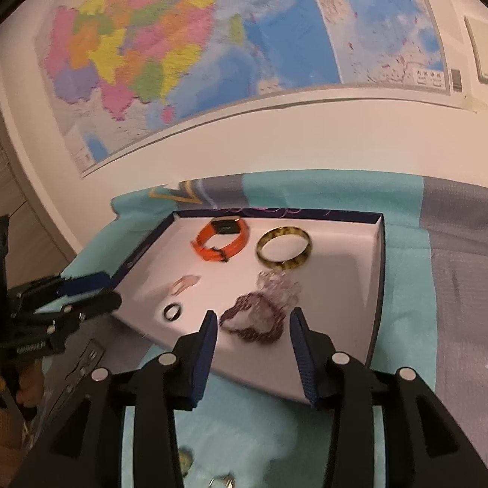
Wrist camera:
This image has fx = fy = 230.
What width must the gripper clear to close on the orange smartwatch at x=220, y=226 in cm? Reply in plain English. My estimate is 6.8 centimetres.
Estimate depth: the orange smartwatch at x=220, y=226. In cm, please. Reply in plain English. Its depth is about 29.6 centimetres.
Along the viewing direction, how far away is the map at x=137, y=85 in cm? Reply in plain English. Maybe 28.4 centimetres.
